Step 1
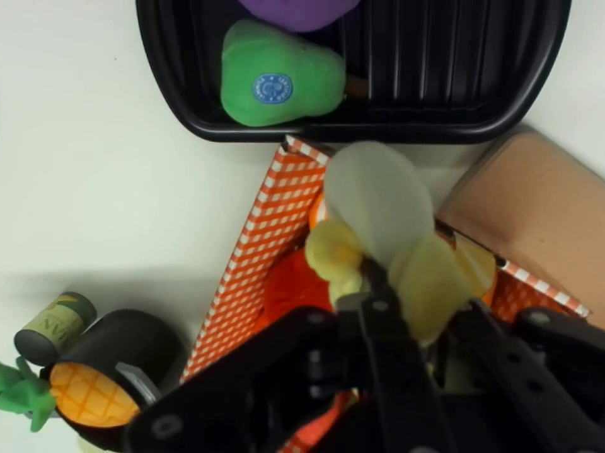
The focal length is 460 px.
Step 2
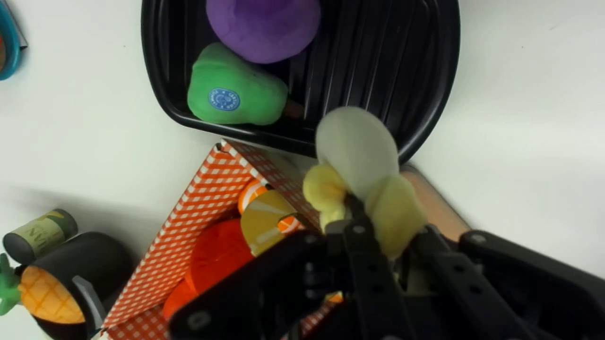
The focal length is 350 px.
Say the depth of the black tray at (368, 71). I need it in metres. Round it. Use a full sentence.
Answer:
The black tray at (368, 71) lies at roughly 0.29 metres from the camera.
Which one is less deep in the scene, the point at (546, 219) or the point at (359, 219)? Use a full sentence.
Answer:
Checking the point at (546, 219) against the point at (359, 219), the one with less depth is the point at (359, 219).
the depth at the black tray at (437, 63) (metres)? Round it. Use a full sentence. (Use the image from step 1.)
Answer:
Judging by eye, the black tray at (437, 63) is 0.30 metres from the camera.
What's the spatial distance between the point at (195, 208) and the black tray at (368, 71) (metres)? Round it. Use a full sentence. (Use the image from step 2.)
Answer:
The direct distance between the point at (195, 208) and the black tray at (368, 71) works out to 0.18 metres.
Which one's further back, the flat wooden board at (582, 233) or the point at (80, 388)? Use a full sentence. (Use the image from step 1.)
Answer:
As for the flat wooden board at (582, 233) and the point at (80, 388), the farther away is the point at (80, 388).
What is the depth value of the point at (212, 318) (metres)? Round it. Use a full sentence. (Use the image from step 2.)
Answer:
Along the camera's viewing axis, the point at (212, 318) is 0.09 metres out.
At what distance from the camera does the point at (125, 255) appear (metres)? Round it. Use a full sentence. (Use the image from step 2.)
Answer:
The distance from the camera to the point at (125, 255) is 0.42 metres.
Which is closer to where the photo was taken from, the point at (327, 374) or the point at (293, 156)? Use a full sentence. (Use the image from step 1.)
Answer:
Out of the point at (327, 374) and the point at (293, 156), closest to the camera is the point at (327, 374).
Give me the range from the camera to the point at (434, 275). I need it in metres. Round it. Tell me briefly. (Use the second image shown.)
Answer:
The depth of the point at (434, 275) is 0.10 metres.
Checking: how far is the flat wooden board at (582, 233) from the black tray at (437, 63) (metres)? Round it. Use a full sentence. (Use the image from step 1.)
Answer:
The Euclidean distance from the flat wooden board at (582, 233) to the black tray at (437, 63) measures 0.15 metres.
